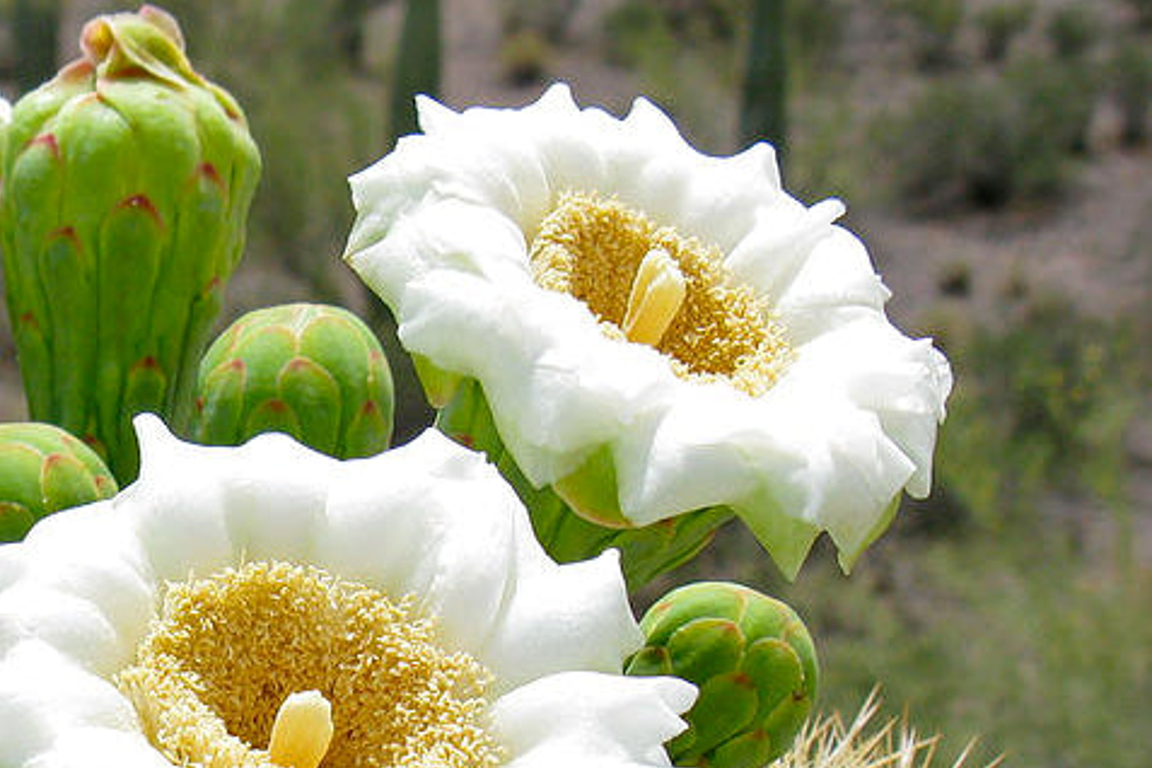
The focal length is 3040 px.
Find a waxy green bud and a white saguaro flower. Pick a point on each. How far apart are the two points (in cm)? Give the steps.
Waxy green bud: at (121, 230), depth: about 39.7 cm
White saguaro flower: at (320, 732), depth: about 31.9 cm
Offset across the image: about 7.1 cm
Depth offset = 39.7 - 31.9 = 7.8 cm
Distance = sqrt(offset across the image^2 + depth offset^2) = sqrt(7.1^2 + 7.8^2) = 10.5 cm
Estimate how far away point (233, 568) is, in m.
0.334
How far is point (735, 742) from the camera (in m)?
0.360
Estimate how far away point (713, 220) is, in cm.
38.7
